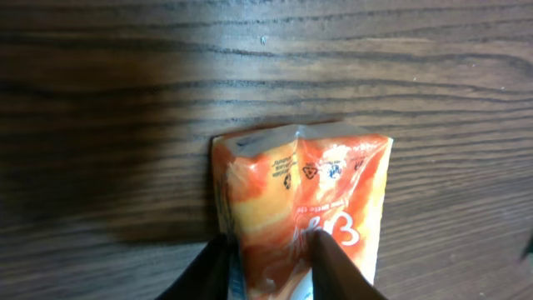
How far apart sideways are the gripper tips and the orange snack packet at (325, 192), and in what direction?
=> 1.8 centimeters to the right
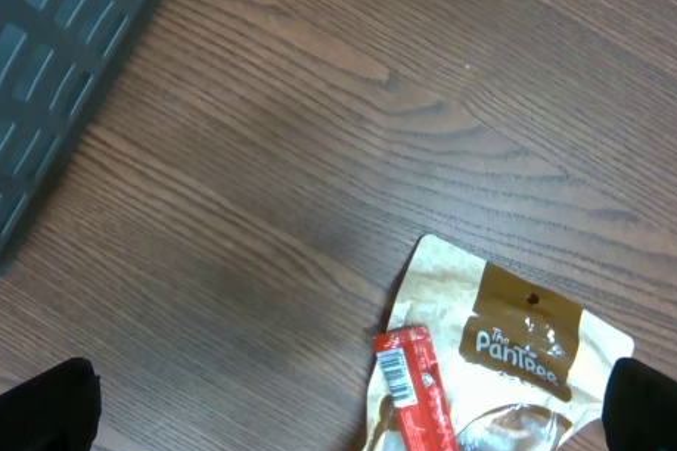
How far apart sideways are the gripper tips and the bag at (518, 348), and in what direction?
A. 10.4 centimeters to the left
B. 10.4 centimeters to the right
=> B
